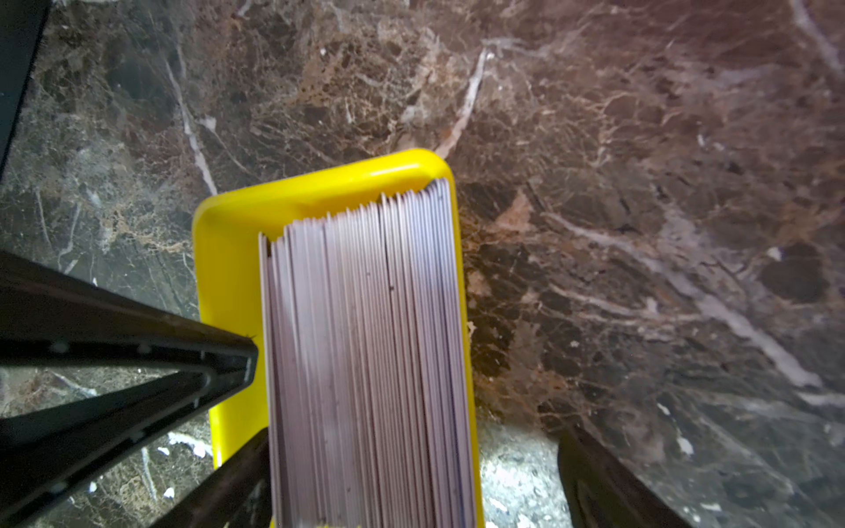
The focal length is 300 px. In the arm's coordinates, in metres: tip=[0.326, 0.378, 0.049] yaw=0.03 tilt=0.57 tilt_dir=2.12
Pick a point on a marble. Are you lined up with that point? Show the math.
Marble: pixel (647, 162)
Going straight down, the gripper lands at: (416, 443)
Offset right in the image ≈ 0.076 m
Offset up in the image ≈ 0.087 m
Image right, in the arm's axes = (cos(yaw), sin(yaw)) = (cos(0.03), sin(0.03)) = (1.000, 0.030)
Image up, in the arm's axes = (-sin(yaw), cos(yaw)) = (-0.030, 1.000)
Move = offset right × image right + offset up × image up = 0.076 × (1.000, 0.030) + 0.087 × (-0.030, 1.000) = (0.073, 0.089) m
Goal = tip + move = (0.326, 0.378) + (0.073, 0.089) = (0.399, 0.467) m
Length of the move = √(0.073² + 0.089²) = 0.115 m
Lined up (within 0.02 m)? 0.115 ≥ 0.02, so no
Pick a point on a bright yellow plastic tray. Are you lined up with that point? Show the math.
Bright yellow plastic tray: pixel (224, 294)
Going straight down, the gripper lands at: (416, 443)
Offset right in the image ≈ -0.069 m
Offset up in the image ≈ 0.045 m
Image right, in the arm's axes = (cos(yaw), sin(yaw)) = (cos(0.03), sin(0.03)) = (1.000, 0.030)
Image up, in the arm's axes = (-sin(yaw), cos(yaw)) = (-0.030, 1.000)
Move = offset right × image right + offset up × image up = -0.069 × (1.000, 0.030) + 0.045 × (-0.030, 1.000) = (-0.070, 0.043) m
Goal = tip + move = (0.326, 0.378) + (-0.070, 0.043) = (0.256, 0.421) m
Length of the move = √((-0.070)² + 0.043²) = 0.082 m
Lined up (within 0.02 m)? 0.082 ≥ 0.02, so no
